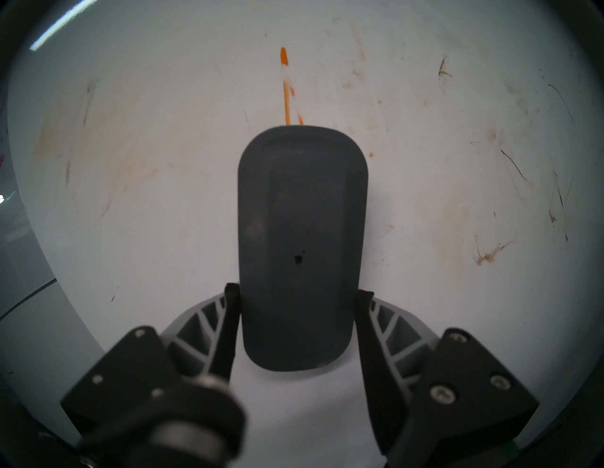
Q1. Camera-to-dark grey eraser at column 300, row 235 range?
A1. 10.0 cm.

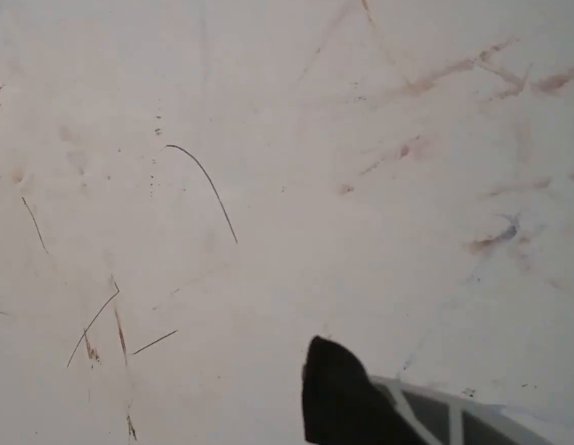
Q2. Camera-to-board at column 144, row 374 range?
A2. 23.5 cm.

